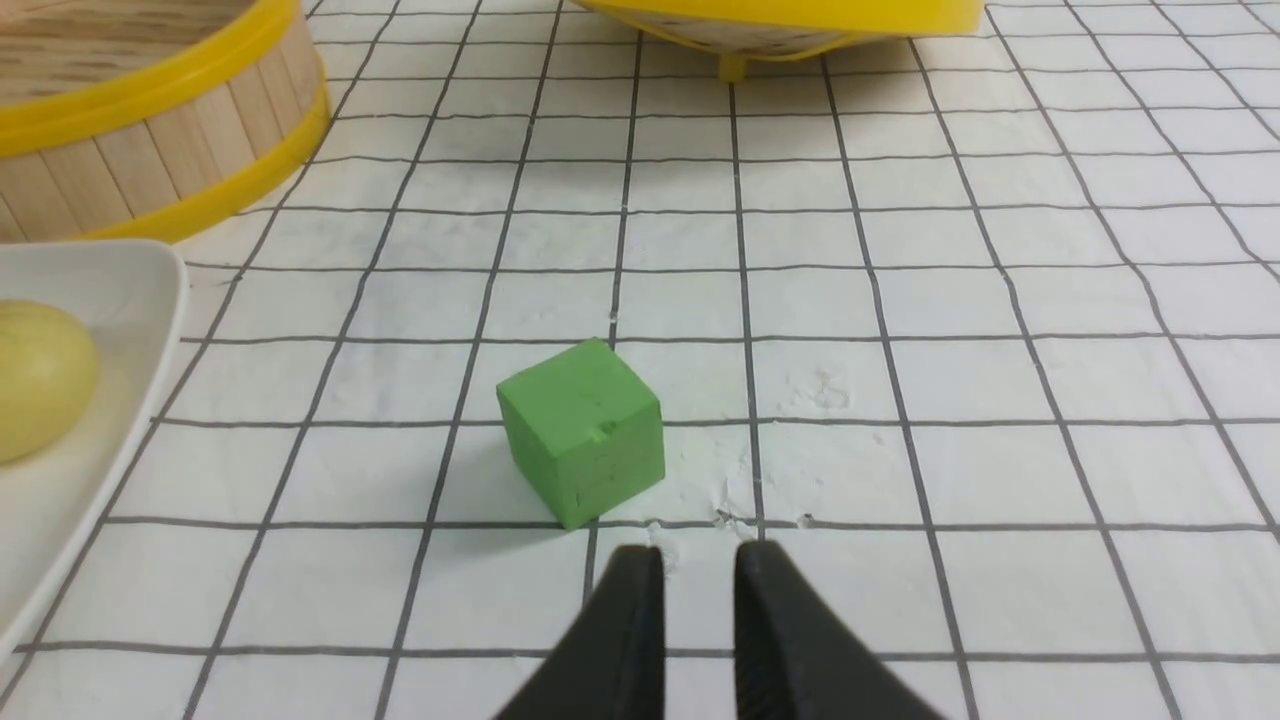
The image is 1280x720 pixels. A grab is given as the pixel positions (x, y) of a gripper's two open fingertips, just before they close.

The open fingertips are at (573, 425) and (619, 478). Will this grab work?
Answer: No

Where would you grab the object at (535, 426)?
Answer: [[499, 501], [664, 414]]

